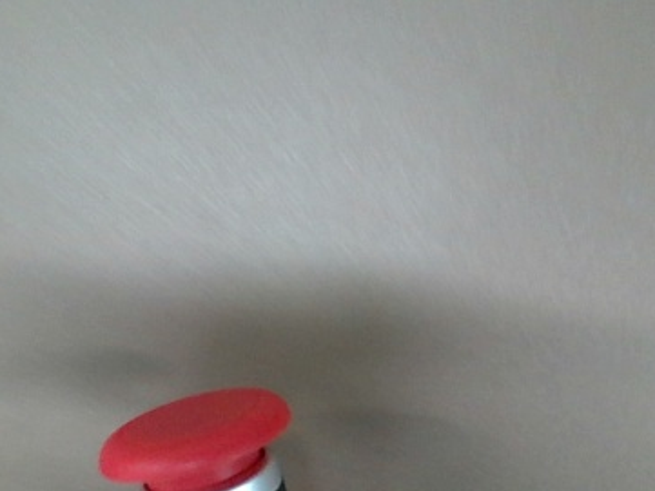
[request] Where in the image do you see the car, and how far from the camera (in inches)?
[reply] I can't tell, because I don't see any car.
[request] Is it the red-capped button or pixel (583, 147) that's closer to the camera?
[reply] the red-capped button
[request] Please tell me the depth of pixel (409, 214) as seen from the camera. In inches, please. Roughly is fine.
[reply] 7 inches
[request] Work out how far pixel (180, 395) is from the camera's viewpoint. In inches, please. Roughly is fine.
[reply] 7 inches
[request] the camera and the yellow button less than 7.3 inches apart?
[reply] I can't answer that: there isn't a yellow button in the photo.
